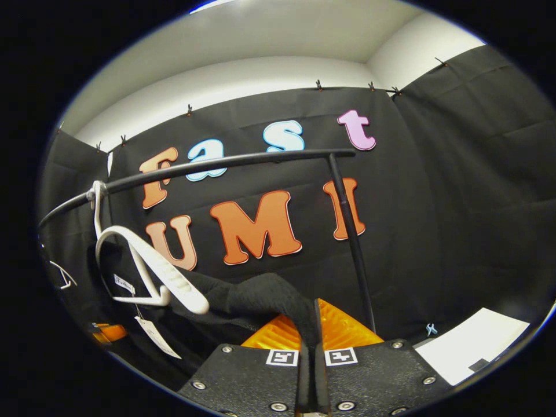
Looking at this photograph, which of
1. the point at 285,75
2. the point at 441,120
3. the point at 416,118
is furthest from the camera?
the point at 285,75

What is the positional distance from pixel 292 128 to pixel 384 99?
0.895 meters

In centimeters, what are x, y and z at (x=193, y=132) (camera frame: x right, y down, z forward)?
(-53.9, -52.6, 97.3)

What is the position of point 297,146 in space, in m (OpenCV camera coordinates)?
(0.097, -0.369, 0.922)

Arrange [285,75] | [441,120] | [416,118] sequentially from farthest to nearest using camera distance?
[285,75] > [416,118] > [441,120]

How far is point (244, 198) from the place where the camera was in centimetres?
86.6

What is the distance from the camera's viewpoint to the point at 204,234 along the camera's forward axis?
85.3 cm

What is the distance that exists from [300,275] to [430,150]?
1.216 m

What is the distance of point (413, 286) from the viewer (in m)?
0.766

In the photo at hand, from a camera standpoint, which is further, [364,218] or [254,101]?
[254,101]

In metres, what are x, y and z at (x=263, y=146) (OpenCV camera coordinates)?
(-0.083, -0.371, 0.929)

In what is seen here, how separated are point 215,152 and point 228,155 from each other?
0.284 feet

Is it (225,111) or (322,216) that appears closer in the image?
(322,216)

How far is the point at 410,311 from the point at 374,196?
0.867 metres

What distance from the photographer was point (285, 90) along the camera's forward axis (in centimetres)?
105.6

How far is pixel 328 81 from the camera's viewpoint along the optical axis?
3.834 feet

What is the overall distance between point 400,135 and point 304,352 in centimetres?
135.1

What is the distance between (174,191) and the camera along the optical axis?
902mm

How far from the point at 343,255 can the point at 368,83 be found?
182.5 centimetres

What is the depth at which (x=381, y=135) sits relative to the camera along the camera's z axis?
95.1 cm

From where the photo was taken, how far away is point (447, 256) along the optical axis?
0.737 m

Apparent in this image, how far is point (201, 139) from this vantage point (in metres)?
0.960
